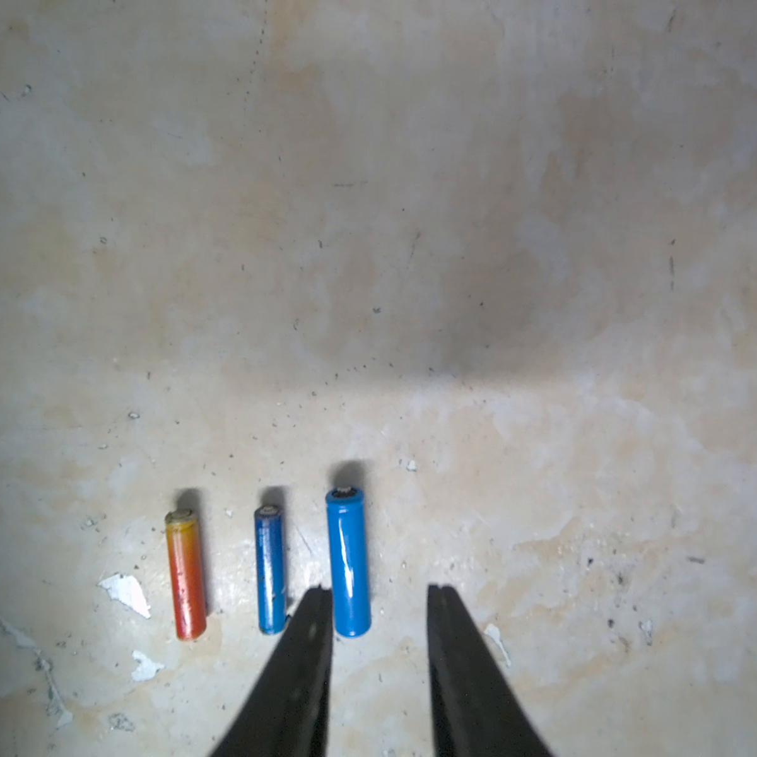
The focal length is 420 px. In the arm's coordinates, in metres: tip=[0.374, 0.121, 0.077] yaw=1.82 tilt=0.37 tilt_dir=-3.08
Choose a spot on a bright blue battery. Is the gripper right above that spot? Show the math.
Bright blue battery: at (347, 518)
Where the gripper would land: (351, 513)
Offset right in the image: about -0.001 m
Offset up in the image: about -0.002 m
Image right, in the arm's axes = (cos(yaw), sin(yaw)) = (cos(1.82), sin(1.82)) = (-0.247, 0.969)
Image up, in the arm's axes = (-sin(yaw), cos(yaw)) = (-0.969, -0.247)
Move = offset right * image right + offset up * image up = -0.001 * (-0.247, 0.969) + (-0.002) * (-0.969, -0.247) = (0.002, 0.000) m
Target = tip + move = (0.374, 0.121) + (0.002, 0.000) = (0.376, 0.121) m
Length of the move = sqrt(0.002^2 + 0.000^2) = 0.002 m
Lined up (within 0.02 m)? 0.002 < 0.02, so yes
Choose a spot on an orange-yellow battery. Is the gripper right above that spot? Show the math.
Orange-yellow battery: at (183, 518)
Where the gripper would land: (351, 513)
Offset right in the image: about -0.058 m
Offset up in the image: about -0.002 m
Image right, in the arm's axes = (cos(yaw), sin(yaw)) = (cos(1.82), sin(1.82)) = (-0.247, 0.969)
Image up, in the arm's axes = (-sin(yaw), cos(yaw)) = (-0.969, -0.247)
Move = offset right * image right + offset up * image up = -0.058 * (-0.247, 0.969) + (-0.002) * (-0.969, -0.247) = (0.016, -0.056) m
Target = tip + move = (0.374, 0.121) + (0.016, -0.056) = (0.390, 0.065) m
Length of the move = sqrt(0.016^2 + (-0.056)^2) = 0.058 m
Lined up (within 0.02 m)? 0.058 >= 0.02, so no
